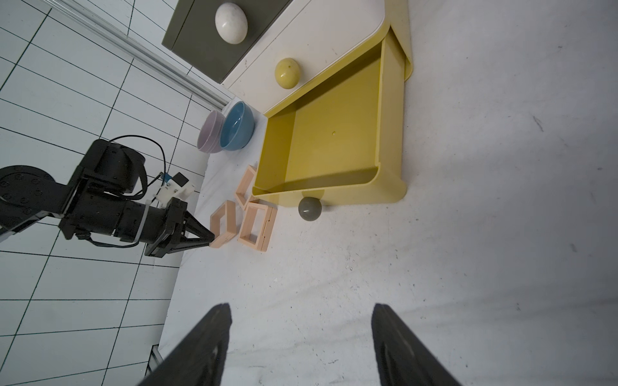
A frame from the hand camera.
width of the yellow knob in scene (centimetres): 2.8
